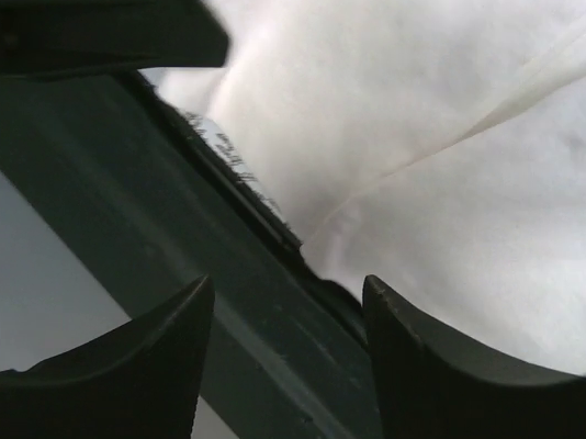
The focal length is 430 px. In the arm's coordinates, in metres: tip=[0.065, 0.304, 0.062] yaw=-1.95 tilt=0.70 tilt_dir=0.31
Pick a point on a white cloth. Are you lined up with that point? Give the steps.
White cloth: at (380, 90)
Spot straight below the gripper: (336, 243)
Error right in the picture ≈ 0.015 m
Error up in the picture ≈ 0.063 m
Picture right, in the arm's axes = (cos(yaw), sin(yaw)) = (cos(-1.95), sin(-1.95)) = (-0.370, -0.929)
Picture up, in the arm's axes = (-sin(yaw), cos(yaw)) = (0.929, -0.370)
Move = error right × picture right + error up × picture up = 0.015 × (-0.370, -0.929) + 0.063 × (0.929, -0.370) = (0.053, -0.037) m
Goal = tip + move = (0.065, 0.304) + (0.053, -0.037) = (0.118, 0.267) m
Length of the move = √(0.053² + (-0.037)²) = 0.065 m
Lined up (within 0.02 m)? 0.065 ≥ 0.02, so no
